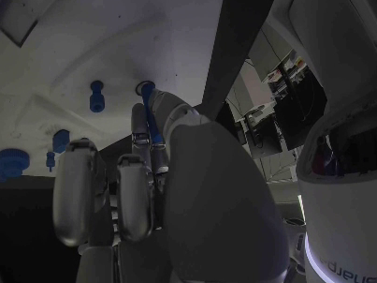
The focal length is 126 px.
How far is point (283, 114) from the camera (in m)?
0.870
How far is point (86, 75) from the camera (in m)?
0.079
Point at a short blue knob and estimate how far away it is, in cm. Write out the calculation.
Location: (98, 96)
Edges: (97, 80), (97, 112)
Size in the image = 112 − 80 = 32 px
Real size ≈ 2.4 cm
Distance = focal length × real size / size in the image = 126 × 2.4 / 32 = 9.4 cm
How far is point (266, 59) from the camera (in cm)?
72.7
